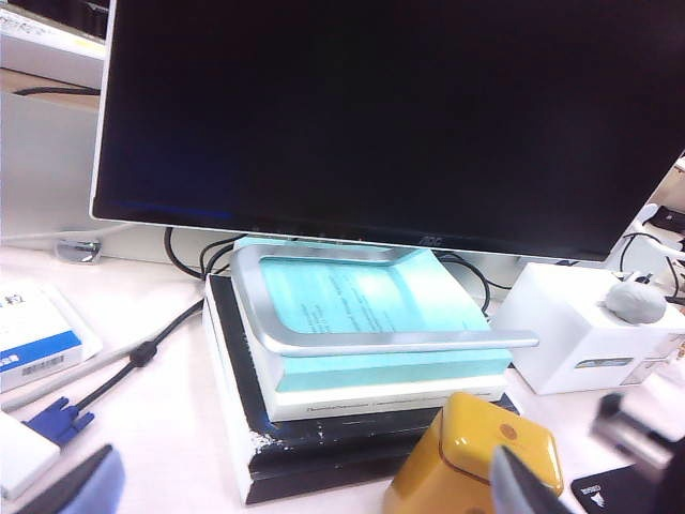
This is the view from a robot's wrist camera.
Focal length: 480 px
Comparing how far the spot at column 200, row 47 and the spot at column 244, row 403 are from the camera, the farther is the spot at column 244, row 403.
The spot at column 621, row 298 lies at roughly 60.9cm from the camera.
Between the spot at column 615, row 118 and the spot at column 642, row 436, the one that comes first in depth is the spot at column 642, row 436.
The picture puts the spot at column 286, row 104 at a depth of 31.1cm.
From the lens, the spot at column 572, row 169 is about 44.8cm away.
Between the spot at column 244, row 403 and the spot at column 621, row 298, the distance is 47.9cm.
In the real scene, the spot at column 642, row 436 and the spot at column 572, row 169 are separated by 29.6cm, point to point.
